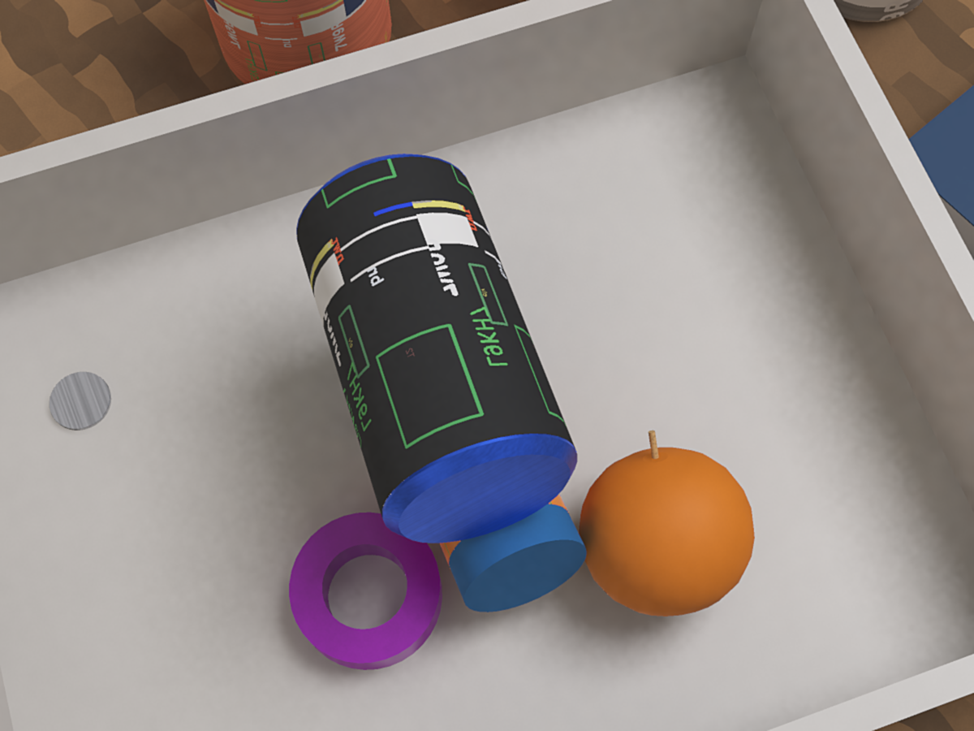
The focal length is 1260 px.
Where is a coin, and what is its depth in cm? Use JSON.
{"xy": [79, 400], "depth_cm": 51.8}
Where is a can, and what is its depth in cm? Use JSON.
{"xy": [432, 351], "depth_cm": 39.3}
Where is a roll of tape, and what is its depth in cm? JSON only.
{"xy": [320, 575], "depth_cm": 47.4}
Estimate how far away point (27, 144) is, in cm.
56.7
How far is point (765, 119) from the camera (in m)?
0.565
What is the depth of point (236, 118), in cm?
48.9
